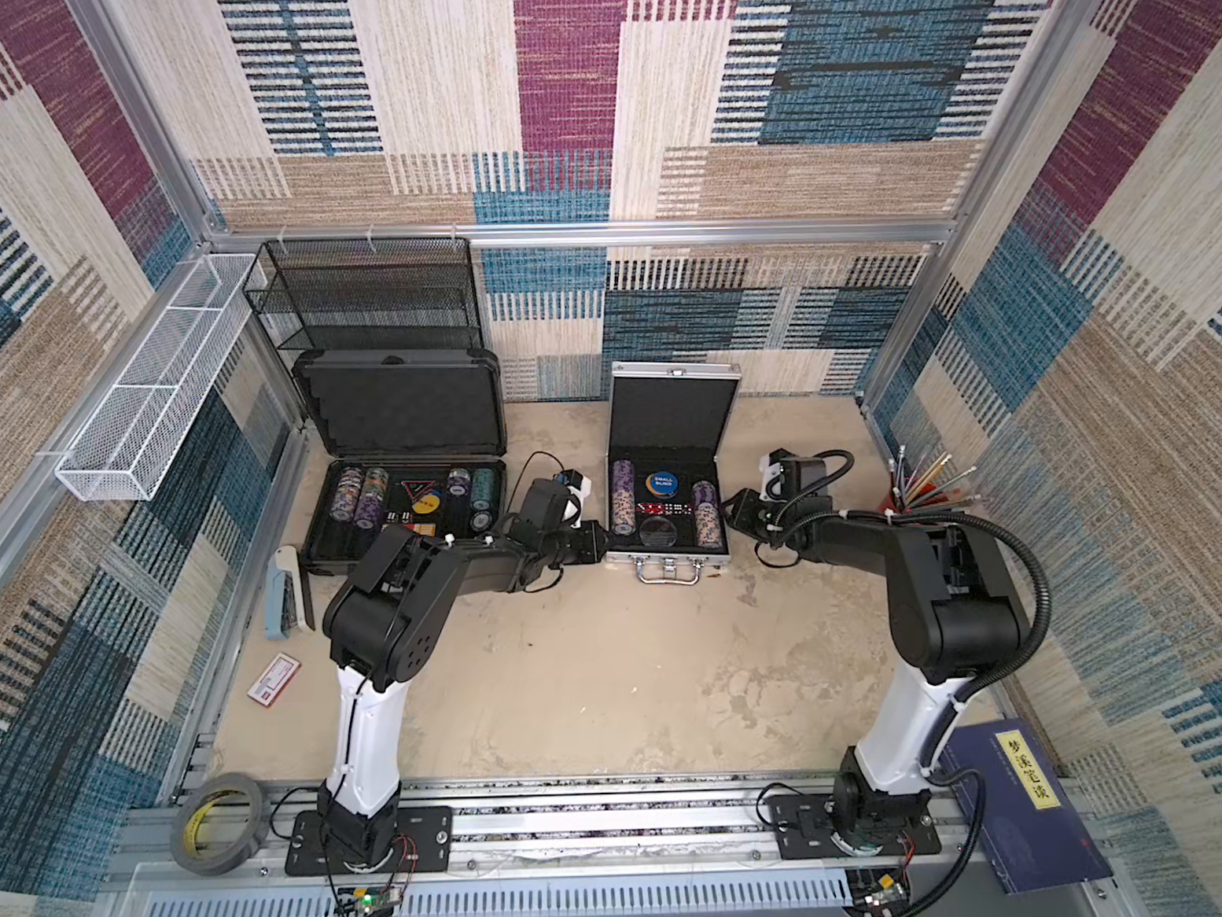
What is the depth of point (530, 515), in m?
0.812
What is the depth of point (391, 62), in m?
0.773
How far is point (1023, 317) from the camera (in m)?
0.848
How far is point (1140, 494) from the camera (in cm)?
68.0
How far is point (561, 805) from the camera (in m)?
0.788
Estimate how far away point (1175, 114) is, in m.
0.631
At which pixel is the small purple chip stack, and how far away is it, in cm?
(458, 483), 105.8 cm
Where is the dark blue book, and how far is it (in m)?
(1037, 833), 0.741 m
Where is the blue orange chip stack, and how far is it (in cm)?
(342, 508), 102.2 cm
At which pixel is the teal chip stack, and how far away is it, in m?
(484, 480), 1.059 m
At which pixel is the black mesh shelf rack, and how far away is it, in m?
(333, 293), 1.055 m
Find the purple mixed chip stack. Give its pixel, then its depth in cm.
(368, 509), 102.1 cm
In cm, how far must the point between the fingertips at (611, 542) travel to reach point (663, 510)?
11.6
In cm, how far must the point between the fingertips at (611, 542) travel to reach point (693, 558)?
13.5
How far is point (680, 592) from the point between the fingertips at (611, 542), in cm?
13.8
